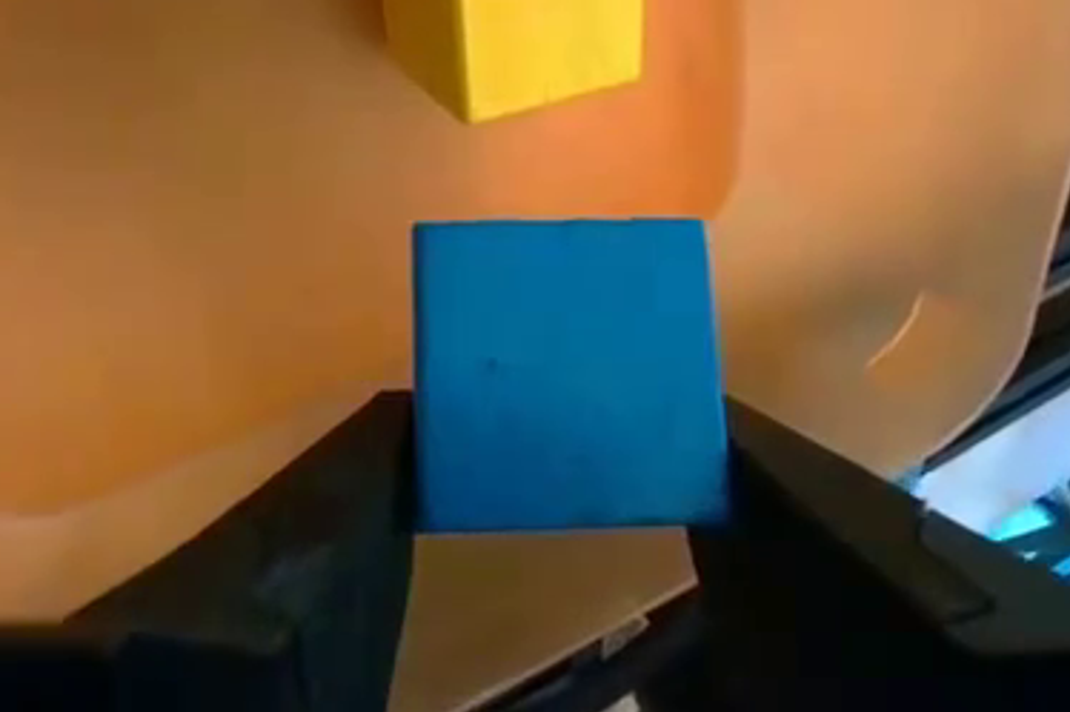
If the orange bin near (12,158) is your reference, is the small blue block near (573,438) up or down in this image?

Down.

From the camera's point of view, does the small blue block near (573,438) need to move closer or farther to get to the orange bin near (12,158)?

Farther.

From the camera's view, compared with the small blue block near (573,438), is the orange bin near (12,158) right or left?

Left.

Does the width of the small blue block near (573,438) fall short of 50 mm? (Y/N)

Y.

